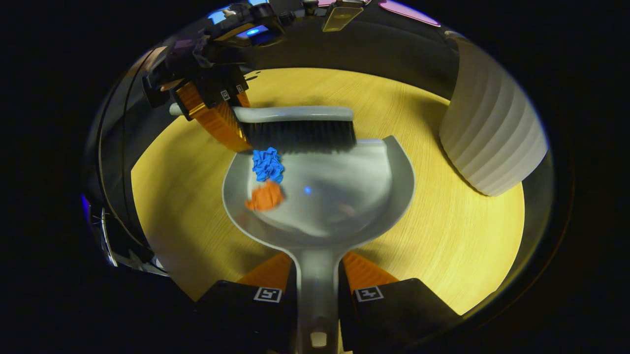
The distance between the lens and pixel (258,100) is 32 centimetres.
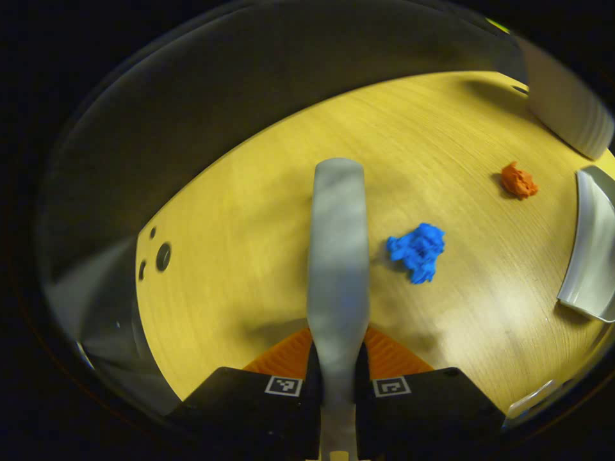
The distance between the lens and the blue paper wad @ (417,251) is 13 centimetres.
